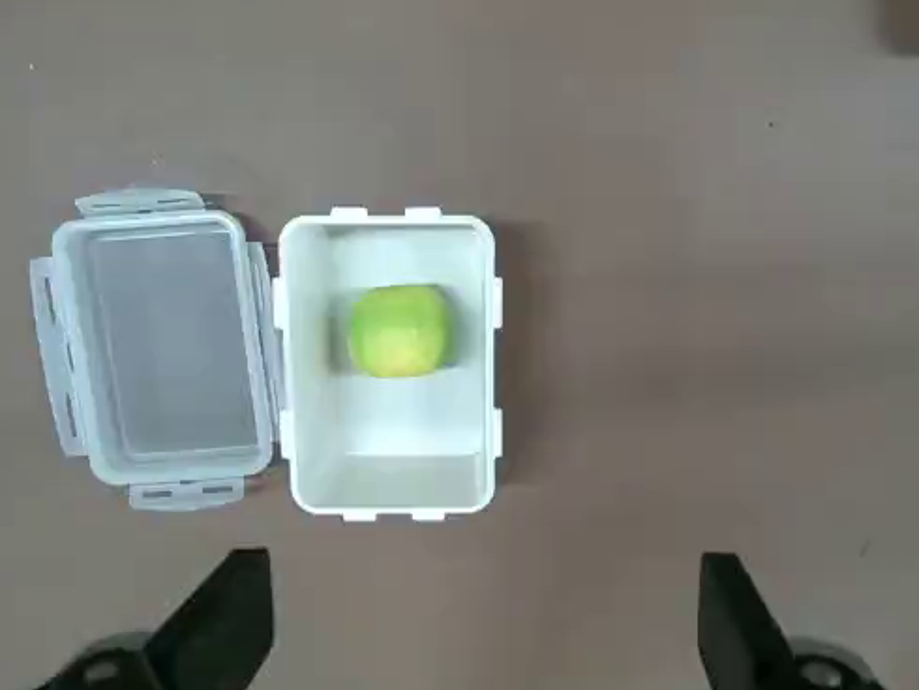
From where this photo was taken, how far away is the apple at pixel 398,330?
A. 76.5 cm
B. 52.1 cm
B
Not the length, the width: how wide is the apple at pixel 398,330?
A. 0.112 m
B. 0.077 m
B
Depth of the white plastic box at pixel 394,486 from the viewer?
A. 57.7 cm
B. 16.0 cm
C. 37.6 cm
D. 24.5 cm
A
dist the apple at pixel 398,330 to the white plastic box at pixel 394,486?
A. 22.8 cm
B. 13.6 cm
B
